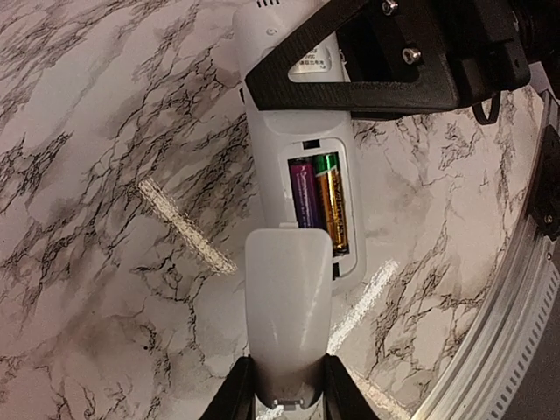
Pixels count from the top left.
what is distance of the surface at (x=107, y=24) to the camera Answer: 23.2 cm, roughly.
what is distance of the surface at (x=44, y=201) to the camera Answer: 18.5 cm, roughly.
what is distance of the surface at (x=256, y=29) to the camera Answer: 10.4 cm, roughly.
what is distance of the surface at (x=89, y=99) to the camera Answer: 21.1 cm, roughly.
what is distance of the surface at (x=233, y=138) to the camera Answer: 22.7 cm, roughly.
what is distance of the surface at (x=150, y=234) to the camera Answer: 19.8 cm, roughly.
